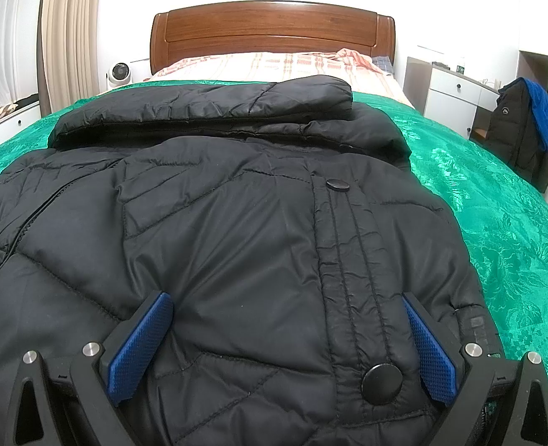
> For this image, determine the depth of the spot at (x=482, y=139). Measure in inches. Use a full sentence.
The camera sees the spot at (x=482, y=139) at a depth of 49.9 in.
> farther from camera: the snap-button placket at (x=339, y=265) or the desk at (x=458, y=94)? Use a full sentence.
When the snap-button placket at (x=339, y=265) and the desk at (x=458, y=94) are compared by camera distance, the farther is the desk.
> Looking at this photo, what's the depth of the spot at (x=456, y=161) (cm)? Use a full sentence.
Looking through the camera, the spot at (x=456, y=161) is about 29.3 cm away.
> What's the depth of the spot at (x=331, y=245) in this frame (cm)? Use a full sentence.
Looking through the camera, the spot at (x=331, y=245) is about 10.9 cm away.
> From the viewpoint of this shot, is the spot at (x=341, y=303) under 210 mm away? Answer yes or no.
Yes
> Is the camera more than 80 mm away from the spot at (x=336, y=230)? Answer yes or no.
Yes
